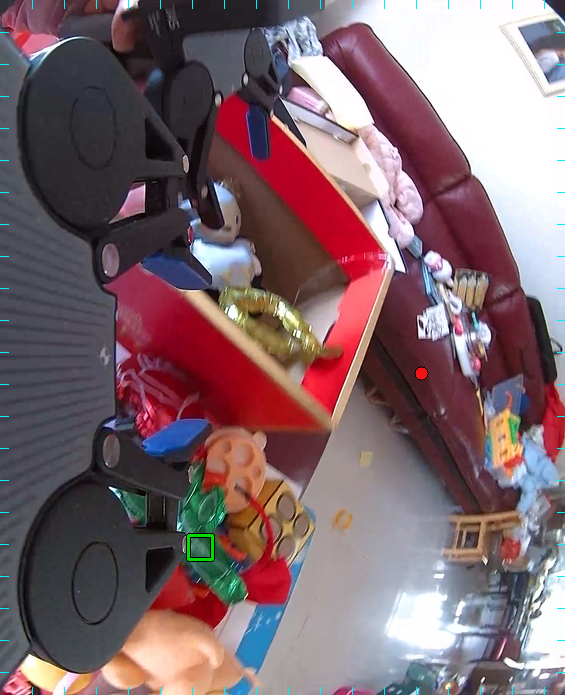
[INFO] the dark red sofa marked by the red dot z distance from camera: 1.21 m
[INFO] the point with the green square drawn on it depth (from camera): 0.26 m
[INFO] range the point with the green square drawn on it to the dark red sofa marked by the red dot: 1.14 m
